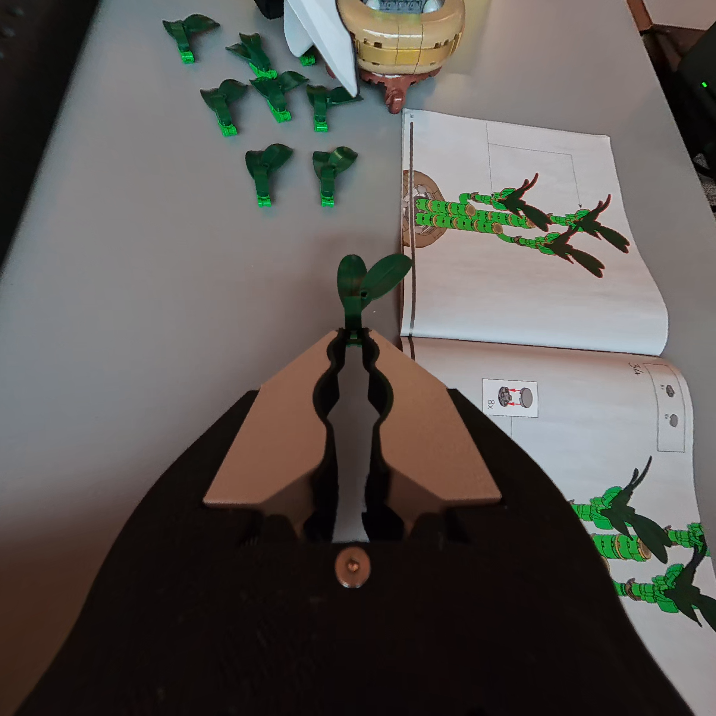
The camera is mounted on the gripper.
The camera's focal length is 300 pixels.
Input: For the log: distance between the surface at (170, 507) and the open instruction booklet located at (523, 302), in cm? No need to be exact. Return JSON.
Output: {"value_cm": 21}
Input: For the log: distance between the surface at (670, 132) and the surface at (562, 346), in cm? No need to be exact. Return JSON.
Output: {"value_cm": 25}
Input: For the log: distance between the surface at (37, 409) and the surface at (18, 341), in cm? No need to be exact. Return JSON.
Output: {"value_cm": 4}
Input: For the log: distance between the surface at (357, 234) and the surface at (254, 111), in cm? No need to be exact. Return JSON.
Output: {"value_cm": 13}
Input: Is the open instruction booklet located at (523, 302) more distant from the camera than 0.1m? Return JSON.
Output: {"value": true}
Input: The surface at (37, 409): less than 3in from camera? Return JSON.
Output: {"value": false}
